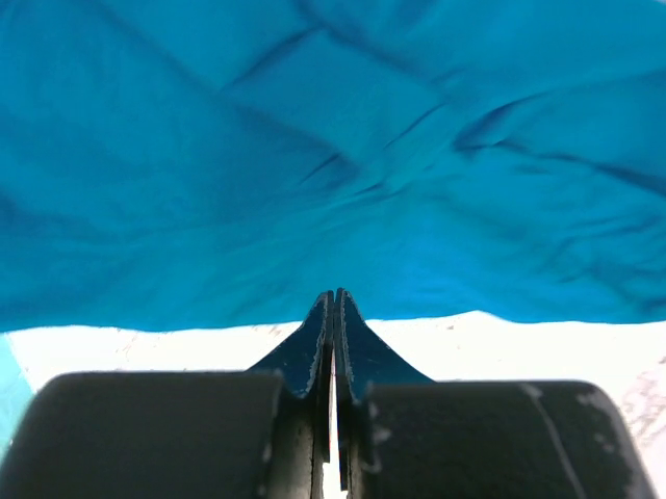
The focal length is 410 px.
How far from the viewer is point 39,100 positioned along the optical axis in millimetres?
156

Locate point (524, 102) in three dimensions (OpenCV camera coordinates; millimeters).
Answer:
(95, -76, 206)

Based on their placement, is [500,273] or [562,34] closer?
[562,34]

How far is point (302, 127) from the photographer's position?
18.7 cm

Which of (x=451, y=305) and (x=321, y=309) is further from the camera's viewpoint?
(x=451, y=305)

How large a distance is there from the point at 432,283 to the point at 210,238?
128 millimetres

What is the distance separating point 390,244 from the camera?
8.80 inches

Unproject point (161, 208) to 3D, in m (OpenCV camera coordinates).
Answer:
(-0.080, -0.019, 0.183)

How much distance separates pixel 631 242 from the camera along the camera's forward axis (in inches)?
11.16

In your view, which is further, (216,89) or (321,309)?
(216,89)

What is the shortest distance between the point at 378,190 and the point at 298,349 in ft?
0.417

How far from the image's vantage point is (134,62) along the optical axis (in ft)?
0.532

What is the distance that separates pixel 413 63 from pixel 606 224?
0.580 feet

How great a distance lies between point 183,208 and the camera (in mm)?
186

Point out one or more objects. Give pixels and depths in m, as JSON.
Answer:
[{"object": "teal cloth", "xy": [312, 156], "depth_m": 0.194}]

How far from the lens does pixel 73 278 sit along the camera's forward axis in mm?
180

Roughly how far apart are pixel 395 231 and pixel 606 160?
149 mm

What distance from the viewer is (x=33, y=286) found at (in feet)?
0.577
